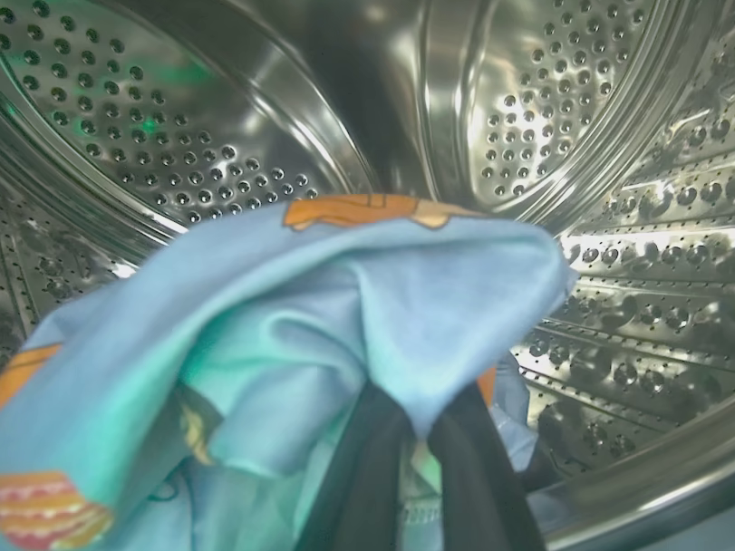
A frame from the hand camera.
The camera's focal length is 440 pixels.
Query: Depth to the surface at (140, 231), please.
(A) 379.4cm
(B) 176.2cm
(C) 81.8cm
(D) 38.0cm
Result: (D) 38.0cm
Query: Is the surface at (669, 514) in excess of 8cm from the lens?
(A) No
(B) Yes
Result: (B) Yes
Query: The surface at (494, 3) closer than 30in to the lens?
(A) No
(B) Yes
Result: (B) Yes
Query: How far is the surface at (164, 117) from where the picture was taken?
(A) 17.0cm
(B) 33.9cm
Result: (B) 33.9cm
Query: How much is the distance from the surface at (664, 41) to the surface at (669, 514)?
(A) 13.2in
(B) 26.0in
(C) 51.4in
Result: (A) 13.2in
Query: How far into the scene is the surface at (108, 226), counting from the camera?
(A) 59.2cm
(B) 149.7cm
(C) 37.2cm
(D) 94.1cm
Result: (C) 37.2cm
